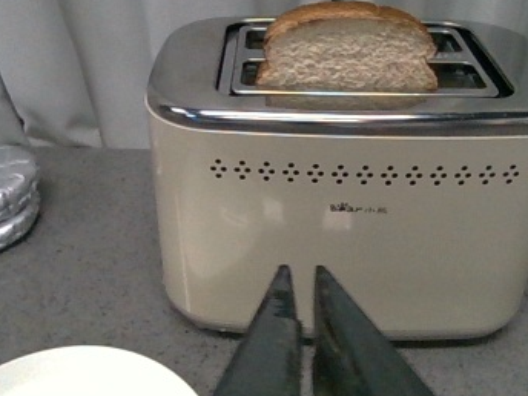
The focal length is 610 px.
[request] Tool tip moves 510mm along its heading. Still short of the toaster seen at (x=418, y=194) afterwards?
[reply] no
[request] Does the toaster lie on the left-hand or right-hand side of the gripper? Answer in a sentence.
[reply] That's right.
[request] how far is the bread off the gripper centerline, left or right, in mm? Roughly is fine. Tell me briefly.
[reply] For the bread: 43mm right.
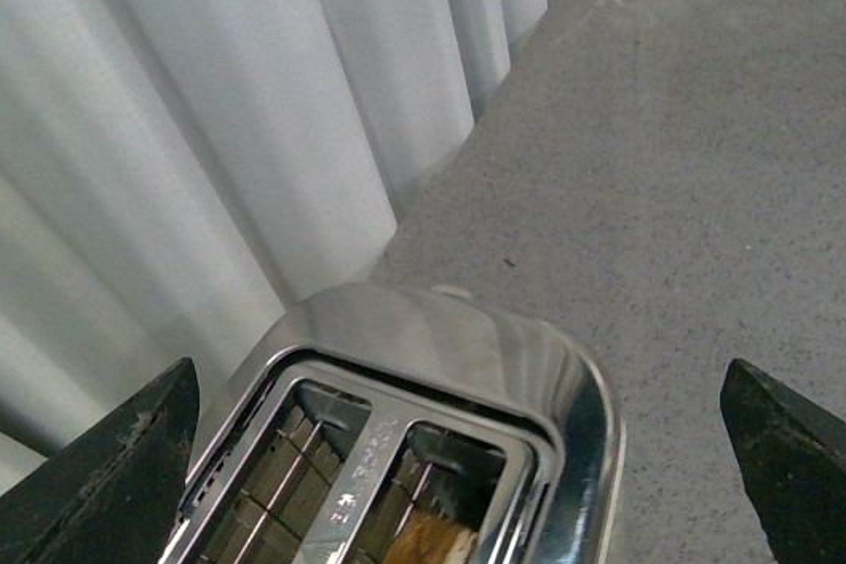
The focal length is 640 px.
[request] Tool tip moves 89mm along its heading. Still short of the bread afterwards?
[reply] no
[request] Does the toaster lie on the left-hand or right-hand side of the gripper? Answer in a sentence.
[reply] That's left.
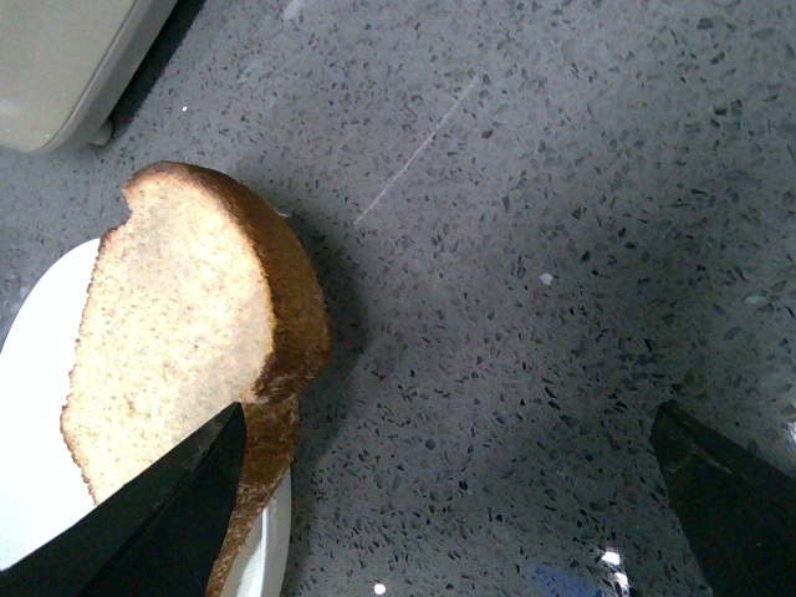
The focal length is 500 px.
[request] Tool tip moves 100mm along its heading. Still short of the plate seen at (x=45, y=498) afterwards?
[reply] no
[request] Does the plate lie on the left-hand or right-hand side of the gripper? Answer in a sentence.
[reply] That's left.
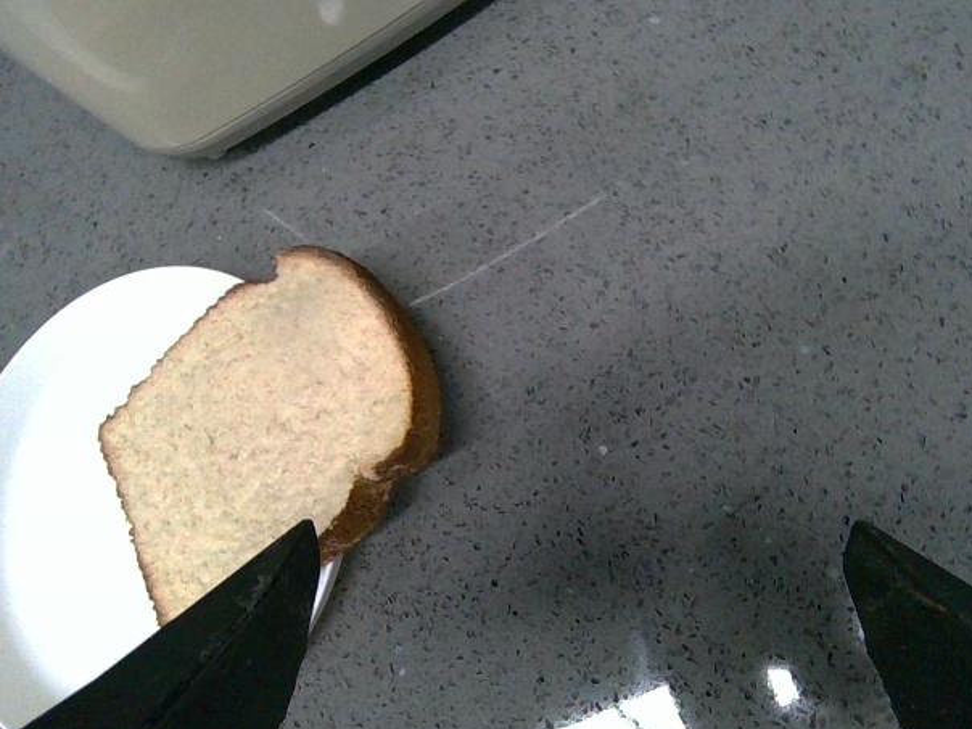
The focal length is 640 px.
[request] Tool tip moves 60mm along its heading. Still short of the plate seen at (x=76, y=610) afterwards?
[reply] yes
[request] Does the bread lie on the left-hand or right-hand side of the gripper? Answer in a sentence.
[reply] That's left.
